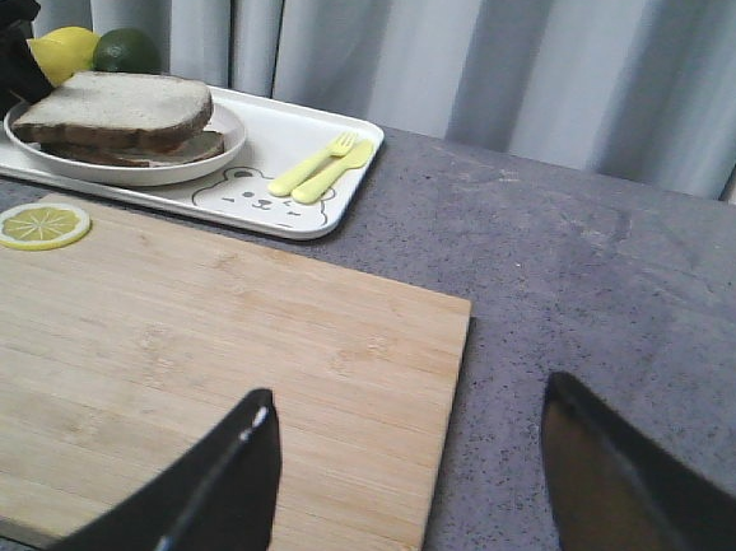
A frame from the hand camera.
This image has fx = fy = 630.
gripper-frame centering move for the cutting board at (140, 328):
15.7 cm left, then 9.7 cm down
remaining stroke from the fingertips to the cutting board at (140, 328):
22.8 cm
